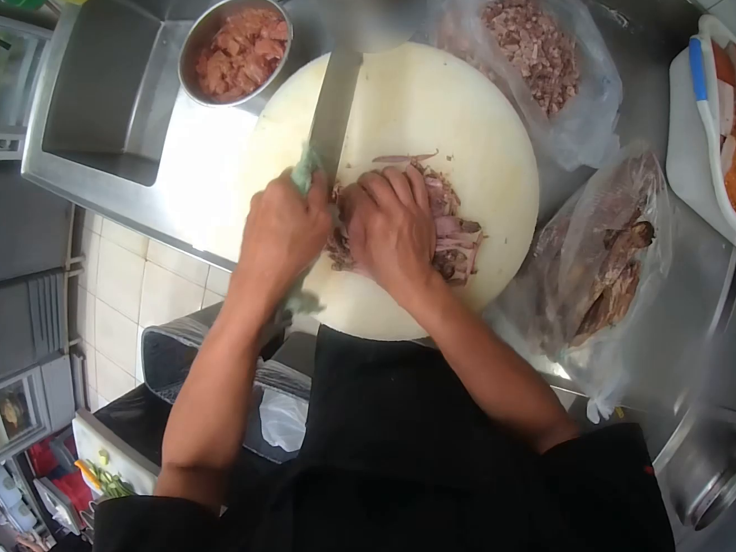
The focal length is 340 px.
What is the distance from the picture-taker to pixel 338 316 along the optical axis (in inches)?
16.73

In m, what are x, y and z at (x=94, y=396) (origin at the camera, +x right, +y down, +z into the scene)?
(-1.743, 0.861, 1.617)

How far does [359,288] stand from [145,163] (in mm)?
866

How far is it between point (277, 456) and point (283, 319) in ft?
2.686

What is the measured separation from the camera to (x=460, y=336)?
1.076ft

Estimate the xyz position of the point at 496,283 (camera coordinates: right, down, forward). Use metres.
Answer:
(0.154, 0.011, 0.390)

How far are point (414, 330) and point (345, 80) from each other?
0.311 metres

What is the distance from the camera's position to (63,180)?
0.518 metres

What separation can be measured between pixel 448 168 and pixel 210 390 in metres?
0.345

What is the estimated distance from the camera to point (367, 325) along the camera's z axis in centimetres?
42.5

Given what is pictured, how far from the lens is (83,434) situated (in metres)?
0.660

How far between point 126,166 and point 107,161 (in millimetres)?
88

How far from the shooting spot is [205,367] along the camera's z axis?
0.892ft

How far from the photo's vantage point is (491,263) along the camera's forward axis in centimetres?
38.9

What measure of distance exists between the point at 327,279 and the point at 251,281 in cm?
15.3

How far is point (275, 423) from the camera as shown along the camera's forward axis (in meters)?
1.035

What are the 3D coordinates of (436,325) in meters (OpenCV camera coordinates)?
(0.071, 0.050, 0.342)

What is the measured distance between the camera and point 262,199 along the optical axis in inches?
11.29
